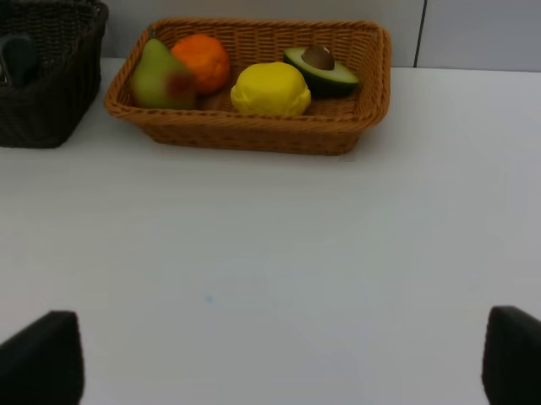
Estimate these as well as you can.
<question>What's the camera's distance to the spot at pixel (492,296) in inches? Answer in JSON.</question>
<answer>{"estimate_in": 16.6}</answer>
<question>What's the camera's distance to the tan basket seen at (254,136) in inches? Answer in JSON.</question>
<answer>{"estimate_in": 21.0}</answer>
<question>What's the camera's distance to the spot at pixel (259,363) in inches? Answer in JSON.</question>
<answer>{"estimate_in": 15.5}</answer>
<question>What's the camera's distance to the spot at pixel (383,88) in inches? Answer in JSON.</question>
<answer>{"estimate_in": 20.5}</answer>
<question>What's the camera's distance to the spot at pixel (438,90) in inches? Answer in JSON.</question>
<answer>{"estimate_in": 24.5}</answer>
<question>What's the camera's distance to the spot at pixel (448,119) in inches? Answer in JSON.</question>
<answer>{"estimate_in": 23.0}</answer>
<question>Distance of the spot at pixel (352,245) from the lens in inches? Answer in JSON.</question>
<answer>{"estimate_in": 18.4}</answer>
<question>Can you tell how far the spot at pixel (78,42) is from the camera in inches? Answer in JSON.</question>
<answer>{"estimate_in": 22.0}</answer>
